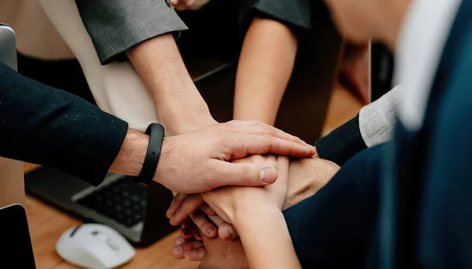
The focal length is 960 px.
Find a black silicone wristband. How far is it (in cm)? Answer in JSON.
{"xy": [151, 154], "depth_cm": 105.7}
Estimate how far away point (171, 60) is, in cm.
114.0
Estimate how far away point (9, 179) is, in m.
1.018
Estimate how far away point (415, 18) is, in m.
0.726
